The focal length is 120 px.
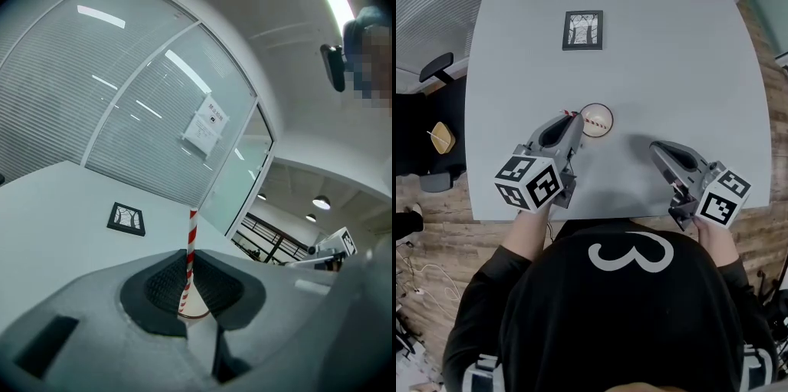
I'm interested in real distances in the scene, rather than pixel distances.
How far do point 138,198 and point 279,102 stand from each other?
2.61m

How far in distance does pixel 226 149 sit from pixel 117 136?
1015mm

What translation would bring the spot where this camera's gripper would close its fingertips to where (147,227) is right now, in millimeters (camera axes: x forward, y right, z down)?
(278, -176, 61)

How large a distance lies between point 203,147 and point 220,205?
881 mm

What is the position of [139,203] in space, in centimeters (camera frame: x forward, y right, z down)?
(53.4, -27.8, 4.0)

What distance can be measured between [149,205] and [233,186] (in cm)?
129.2

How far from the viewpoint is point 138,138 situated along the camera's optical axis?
2.278 feet

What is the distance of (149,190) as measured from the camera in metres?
0.88

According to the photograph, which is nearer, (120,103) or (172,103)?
(120,103)

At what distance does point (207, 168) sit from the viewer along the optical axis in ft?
3.74

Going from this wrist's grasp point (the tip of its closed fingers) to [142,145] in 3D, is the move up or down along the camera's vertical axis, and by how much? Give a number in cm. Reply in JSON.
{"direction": "up", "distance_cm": 40.7}

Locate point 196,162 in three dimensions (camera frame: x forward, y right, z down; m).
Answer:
(1.036, 0.005, -0.313)

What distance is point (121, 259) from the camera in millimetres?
208

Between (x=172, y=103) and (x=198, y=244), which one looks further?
(x=172, y=103)

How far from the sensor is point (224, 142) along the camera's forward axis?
1.13 metres

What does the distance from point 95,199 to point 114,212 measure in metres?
0.11

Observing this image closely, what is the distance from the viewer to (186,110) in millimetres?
796

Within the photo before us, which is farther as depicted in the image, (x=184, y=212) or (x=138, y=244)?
(x=184, y=212)

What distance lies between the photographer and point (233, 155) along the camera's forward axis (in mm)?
1381

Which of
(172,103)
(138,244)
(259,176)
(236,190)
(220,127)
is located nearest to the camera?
(138,244)

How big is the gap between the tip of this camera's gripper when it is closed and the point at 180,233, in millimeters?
390

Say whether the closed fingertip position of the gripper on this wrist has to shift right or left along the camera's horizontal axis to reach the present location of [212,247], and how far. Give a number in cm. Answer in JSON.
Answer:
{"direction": "right", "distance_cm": 7.8}

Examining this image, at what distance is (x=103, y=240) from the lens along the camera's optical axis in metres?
0.22

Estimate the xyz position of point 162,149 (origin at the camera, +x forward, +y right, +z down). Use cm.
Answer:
(81.8, -25.0, -35.9)

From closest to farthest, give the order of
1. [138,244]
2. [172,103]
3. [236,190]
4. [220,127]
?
[138,244], [172,103], [220,127], [236,190]

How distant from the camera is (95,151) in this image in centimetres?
56.2

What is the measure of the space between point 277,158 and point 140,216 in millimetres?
2420
